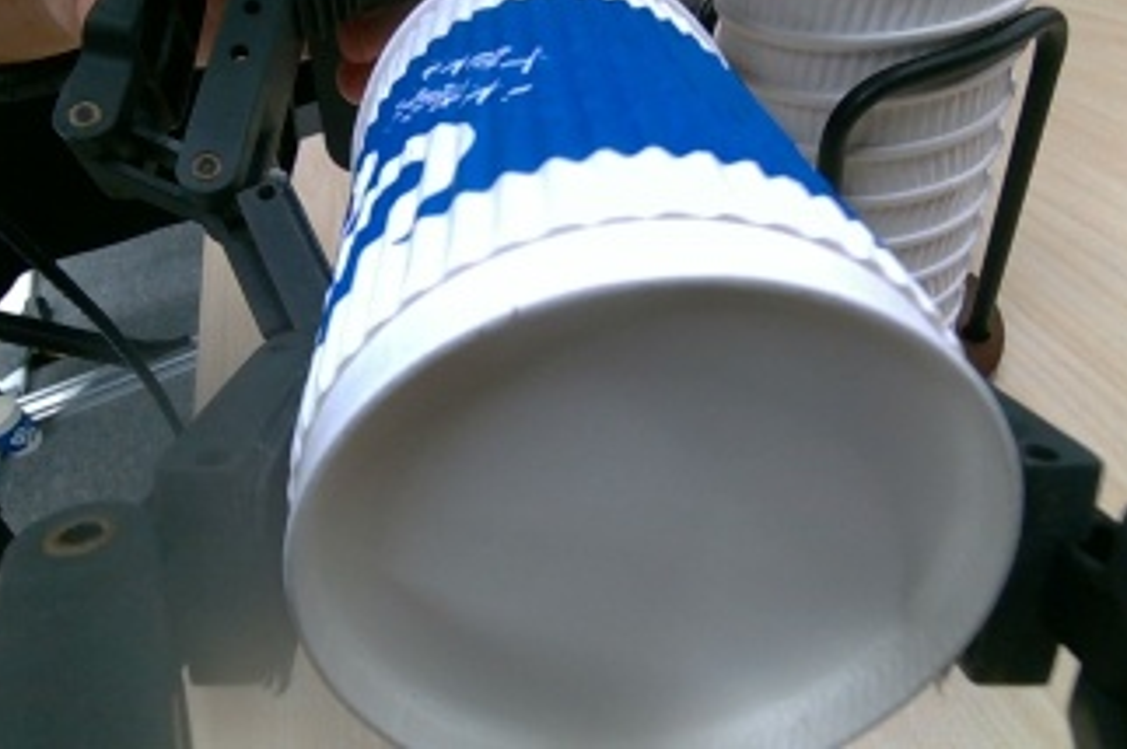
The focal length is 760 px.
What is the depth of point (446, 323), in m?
0.059
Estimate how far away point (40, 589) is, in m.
0.063
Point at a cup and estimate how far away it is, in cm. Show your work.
Position in the image: (656, 491)
Edge pixels: (316, 348), (957, 348)
Apparent size = 957 − 316 = 641 px
Physical size ≈ 5.4 cm
Distance = focal length × physical size / apparent size = 760 × 5.4 / 641 = 6.4 cm
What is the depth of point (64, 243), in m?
1.456
